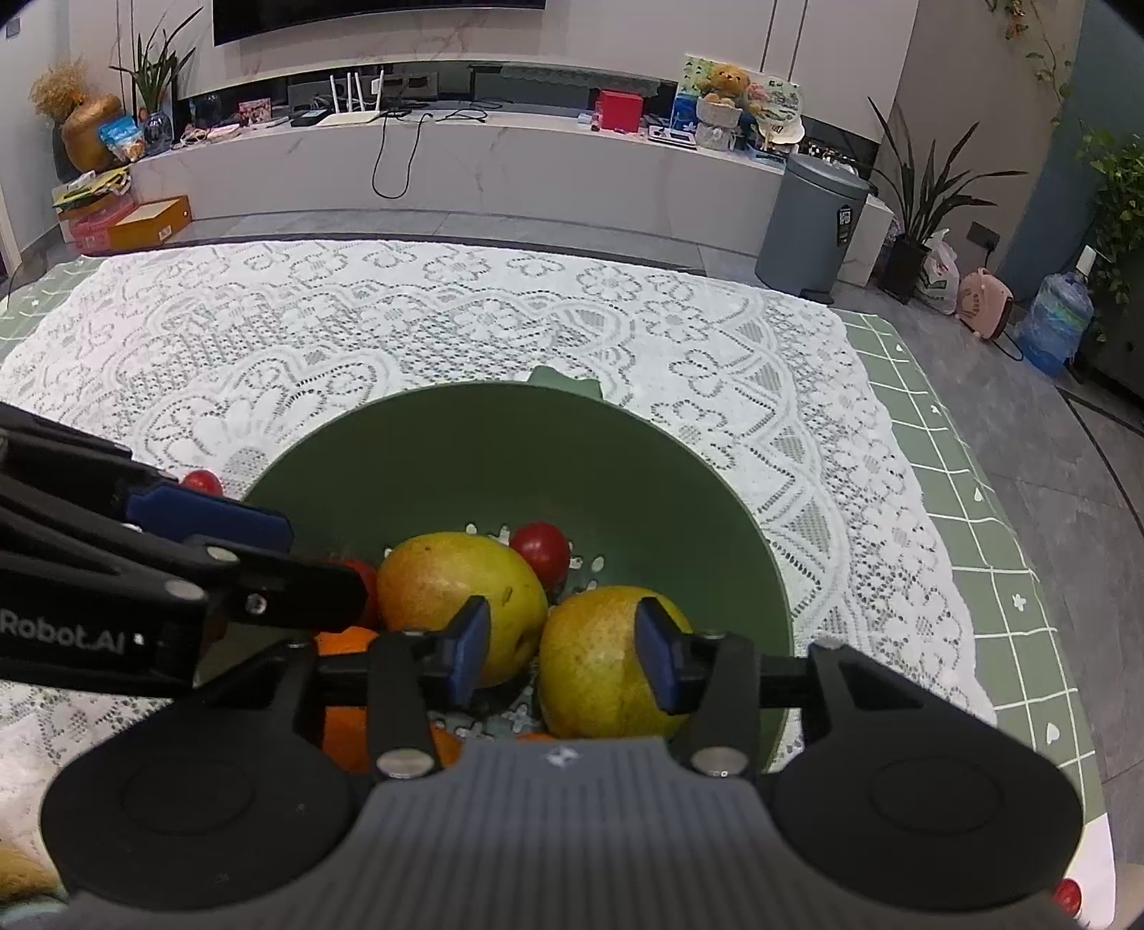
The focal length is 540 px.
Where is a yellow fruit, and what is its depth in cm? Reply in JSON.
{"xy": [593, 686], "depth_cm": 16.6}
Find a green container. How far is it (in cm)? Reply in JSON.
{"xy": [498, 456], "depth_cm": 23.7}
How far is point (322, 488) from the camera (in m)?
0.20
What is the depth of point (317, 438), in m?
0.20
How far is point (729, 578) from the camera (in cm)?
19.3
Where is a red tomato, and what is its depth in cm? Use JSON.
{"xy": [542, 544], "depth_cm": 23.8}
